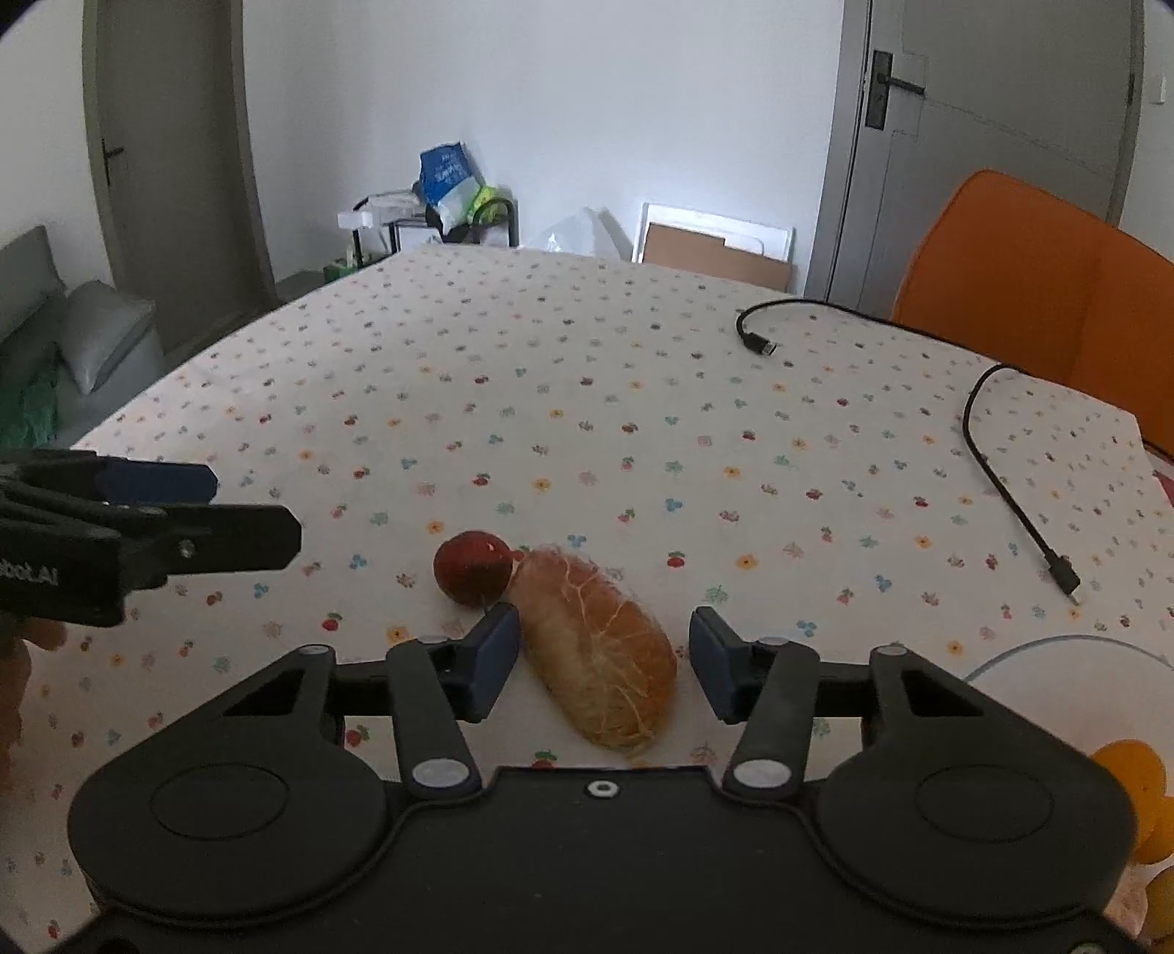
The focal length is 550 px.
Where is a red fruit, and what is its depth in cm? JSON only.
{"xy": [470, 564], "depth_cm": 17.1}
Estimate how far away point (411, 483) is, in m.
0.231
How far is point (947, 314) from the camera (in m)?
0.461
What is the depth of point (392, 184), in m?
1.881
